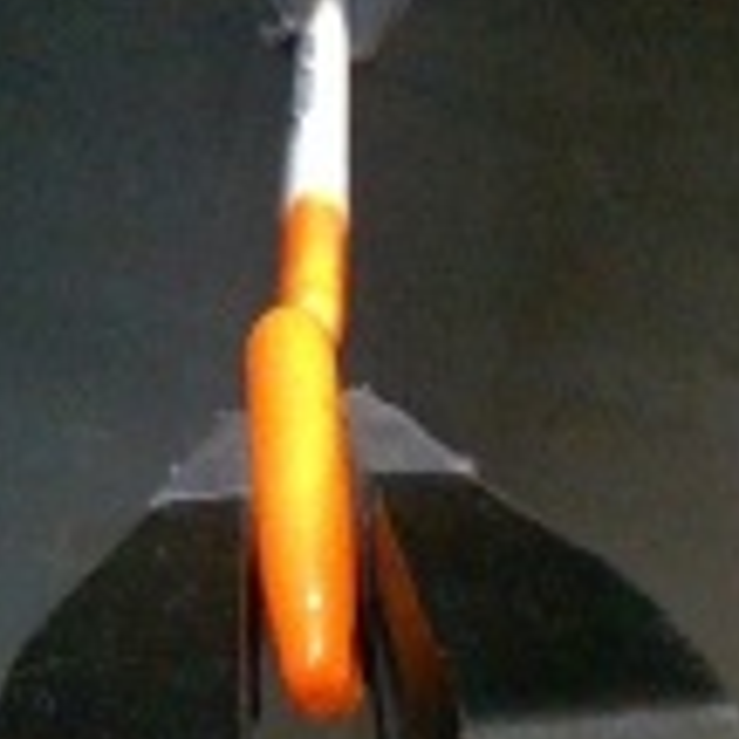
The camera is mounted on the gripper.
**Question:** Where along the depth axis is the spot at (557, 400), counting from the camera? Tell me briefly.
**Answer:** Around 43.5 cm.

**Question:** Where along the depth axis is the spot at (605, 140), counting from the camera? Tell me briefly.
**Answer:** Around 52.8 cm.

**Question:** Where along the depth axis is the spot at (441, 10), counting from the camera? Tell me briefly.
**Answer:** Around 55.7 cm.

**Question:** Where along the depth axis is the spot at (496, 208), counting from the camera? Tell me briefly.
**Answer:** Around 48.6 cm.

**Question:** Where along the depth axis is the spot at (530, 188), counting from the camera? Tell me briefly.
**Answer:** Around 49.9 cm.

